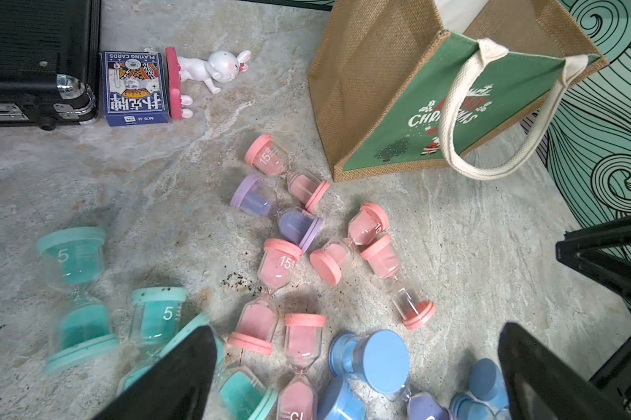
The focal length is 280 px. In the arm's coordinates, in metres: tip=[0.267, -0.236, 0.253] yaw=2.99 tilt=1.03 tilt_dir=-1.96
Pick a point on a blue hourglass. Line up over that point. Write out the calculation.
Blue hourglass: at (369, 360)
Spot straight below the gripper: (271, 339)
Error right in the picture: about 0.077 m
Error up in the picture: about -0.015 m
Picture right, in the arm's axes = (cos(yaw), sin(yaw)) = (cos(2.99), sin(2.99)) = (-0.989, 0.151)
Picture up, in the arm's axes = (-sin(yaw), cos(yaw)) = (-0.151, -0.989)
Move = error right * picture right + error up * picture up = 0.077 * (-0.989, 0.151) + (-0.015) * (-0.151, -0.989) = (-0.074, 0.026) m
New position = tip + move = (0.267, -0.236) + (-0.074, 0.026) = (0.193, -0.210) m
Distance to move = sqrt((-0.074)^2 + 0.026^2) = 0.078 m
Already lined up (within 0.02 m)? 0.078 >= 0.02, so no
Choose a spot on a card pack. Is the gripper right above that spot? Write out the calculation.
Card pack: at (134, 86)
Spot straight below the gripper: (271, 339)
Error right in the picture: about -0.190 m
Error up in the picture: about 0.241 m
Picture right, in the arm's axes = (cos(yaw), sin(yaw)) = (cos(2.99), sin(2.99)) = (-0.989, 0.151)
Picture up, in the arm's axes = (-sin(yaw), cos(yaw)) = (-0.151, -0.989)
Move = error right * picture right + error up * picture up = -0.190 * (-0.989, 0.151) + 0.241 * (-0.151, -0.989) = (0.152, -0.267) m
New position = tip + move = (0.267, -0.236) + (0.152, -0.267) = (0.419, -0.503) m
Distance to move = sqrt(0.152^2 + (-0.267)^2) = 0.307 m
Lined up (within 0.02 m)? 0.307 >= 0.02, so no
